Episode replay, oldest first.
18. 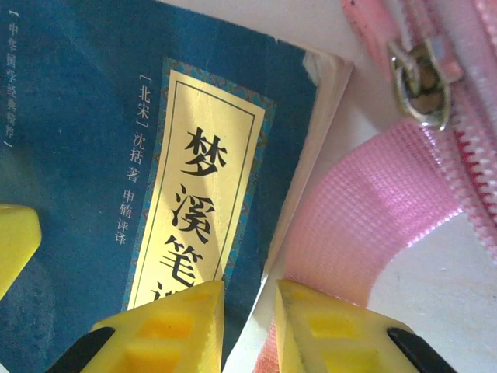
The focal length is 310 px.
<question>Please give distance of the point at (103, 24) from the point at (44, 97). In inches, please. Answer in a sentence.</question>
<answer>Measured point to point, the point at (103, 24) and the point at (44, 97) are 1.4 inches apart.</answer>
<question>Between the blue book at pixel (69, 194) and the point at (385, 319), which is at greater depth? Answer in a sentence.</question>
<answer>Of the blue book at pixel (69, 194) and the point at (385, 319), the more remote from the camera is the blue book at pixel (69, 194).</answer>
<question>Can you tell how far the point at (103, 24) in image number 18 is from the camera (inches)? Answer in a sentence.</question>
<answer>From where the picture was taken, the point at (103, 24) in image number 18 is about 3.4 inches away.</answer>
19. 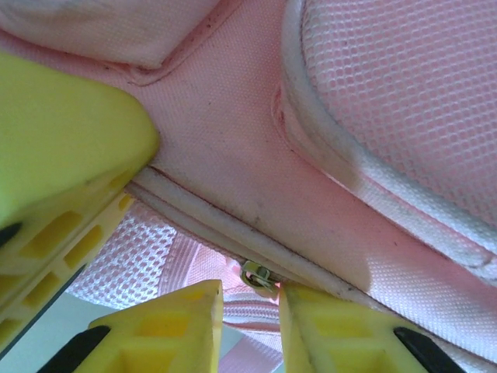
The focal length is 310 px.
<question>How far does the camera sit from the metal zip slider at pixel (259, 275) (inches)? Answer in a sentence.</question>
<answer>From the viewpoint of this photo, the metal zip slider at pixel (259, 275) is 3.3 inches away.</answer>
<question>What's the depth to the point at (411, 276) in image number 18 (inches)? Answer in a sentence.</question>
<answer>The image puts the point at (411, 276) in image number 18 at a depth of 3.1 inches.</answer>
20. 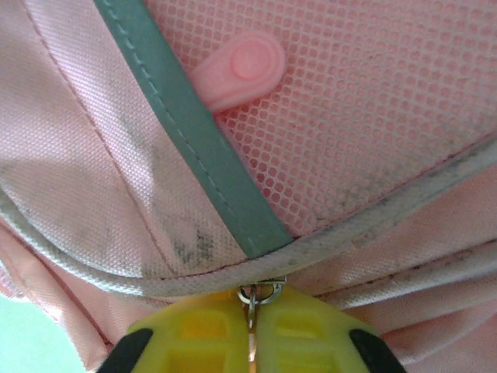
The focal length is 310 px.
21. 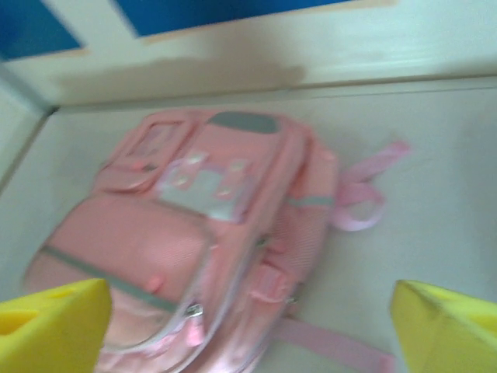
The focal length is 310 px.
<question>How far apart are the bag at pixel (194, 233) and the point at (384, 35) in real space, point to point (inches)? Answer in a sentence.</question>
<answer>Between the bag at pixel (194, 233) and the point at (384, 35), the distance is 14.8 inches.</answer>
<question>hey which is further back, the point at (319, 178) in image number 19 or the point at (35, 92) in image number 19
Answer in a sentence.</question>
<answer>Comparing the point at (319, 178) in image number 19 with the point at (35, 92) in image number 19, the object at greater depth is the point at (319, 178) in image number 19.</answer>
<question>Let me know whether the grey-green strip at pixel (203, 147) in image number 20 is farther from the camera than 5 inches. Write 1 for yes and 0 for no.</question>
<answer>0</answer>
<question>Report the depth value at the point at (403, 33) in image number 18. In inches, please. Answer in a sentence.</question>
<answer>The point at (403, 33) in image number 18 sits 2.5 inches from the camera.</answer>
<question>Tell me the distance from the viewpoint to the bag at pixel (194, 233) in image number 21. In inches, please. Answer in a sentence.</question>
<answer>The camera sees the bag at pixel (194, 233) in image number 21 at a depth of 12.6 inches.</answer>
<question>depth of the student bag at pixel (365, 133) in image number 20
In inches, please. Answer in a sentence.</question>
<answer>Along the camera's viewing axis, the student bag at pixel (365, 133) in image number 20 is 2.5 inches out.</answer>
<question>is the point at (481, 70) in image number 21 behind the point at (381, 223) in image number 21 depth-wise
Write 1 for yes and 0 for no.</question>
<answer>1</answer>
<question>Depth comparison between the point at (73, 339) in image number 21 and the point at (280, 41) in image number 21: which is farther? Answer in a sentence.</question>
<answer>Out of the point at (73, 339) in image number 21 and the point at (280, 41) in image number 21, the one further from the camera is the point at (280, 41) in image number 21.</answer>
